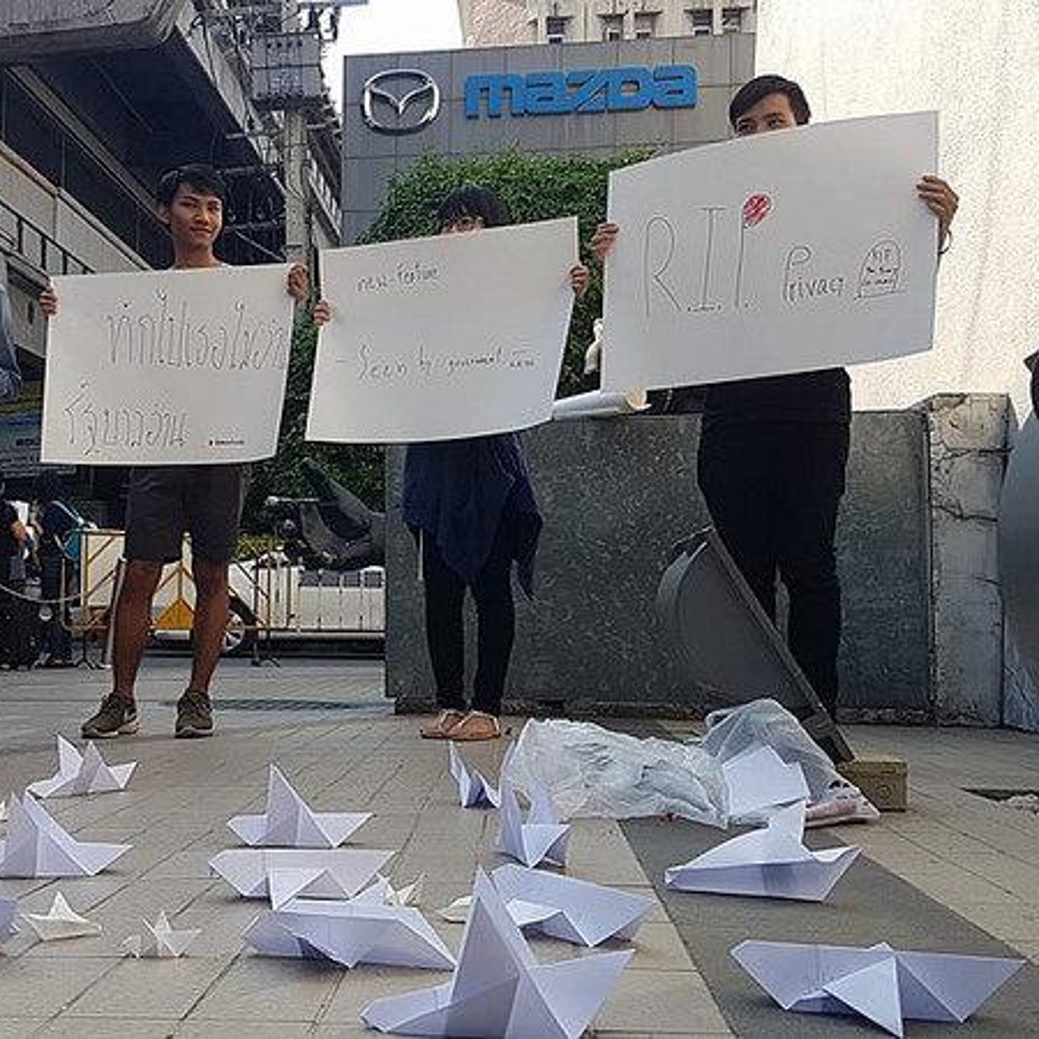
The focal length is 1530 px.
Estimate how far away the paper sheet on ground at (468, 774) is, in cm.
365.4
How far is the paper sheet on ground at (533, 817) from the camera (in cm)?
286.5
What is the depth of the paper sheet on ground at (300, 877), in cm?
255.9
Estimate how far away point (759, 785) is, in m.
3.35
